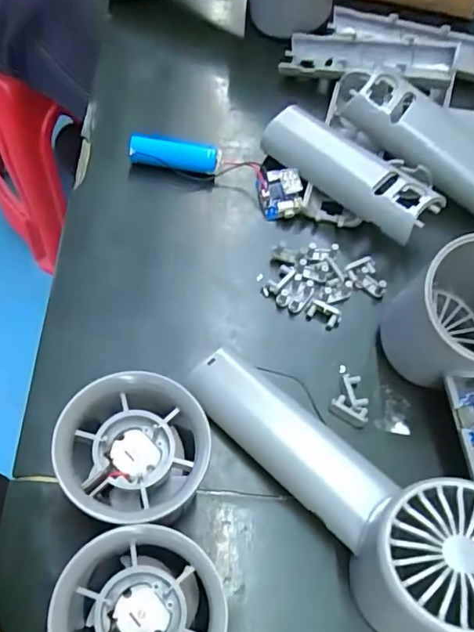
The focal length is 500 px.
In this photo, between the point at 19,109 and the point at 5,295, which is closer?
the point at 19,109

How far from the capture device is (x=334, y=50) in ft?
1.216

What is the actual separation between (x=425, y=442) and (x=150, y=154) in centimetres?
21.8

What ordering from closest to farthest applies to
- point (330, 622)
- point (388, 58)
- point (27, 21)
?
point (330, 622) → point (388, 58) → point (27, 21)

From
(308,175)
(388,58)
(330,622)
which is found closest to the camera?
(330,622)

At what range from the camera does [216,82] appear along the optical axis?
0.379m

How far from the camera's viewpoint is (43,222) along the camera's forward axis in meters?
1.079

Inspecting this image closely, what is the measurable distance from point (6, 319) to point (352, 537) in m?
1.228

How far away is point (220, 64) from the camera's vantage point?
1.270ft

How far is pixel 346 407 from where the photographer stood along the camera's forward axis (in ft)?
0.791

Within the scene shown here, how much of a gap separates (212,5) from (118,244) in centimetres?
20.8

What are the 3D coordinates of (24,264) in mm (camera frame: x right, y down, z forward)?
(-558, -124, 1316)

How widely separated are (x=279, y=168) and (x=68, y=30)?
457 millimetres

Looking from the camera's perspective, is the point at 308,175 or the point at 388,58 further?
the point at 388,58

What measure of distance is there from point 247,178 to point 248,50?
126mm

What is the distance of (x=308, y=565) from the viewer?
0.203m

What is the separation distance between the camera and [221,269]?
28.5 centimetres

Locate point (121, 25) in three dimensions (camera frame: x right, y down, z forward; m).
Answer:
(-0.084, -0.198, 0.390)

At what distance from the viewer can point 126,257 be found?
0.946 ft

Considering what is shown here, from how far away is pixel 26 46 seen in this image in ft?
2.277

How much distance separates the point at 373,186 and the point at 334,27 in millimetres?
166

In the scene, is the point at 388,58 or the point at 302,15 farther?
the point at 302,15

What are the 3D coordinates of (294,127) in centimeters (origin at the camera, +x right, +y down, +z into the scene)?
(3.2, -10.4, 31.4)
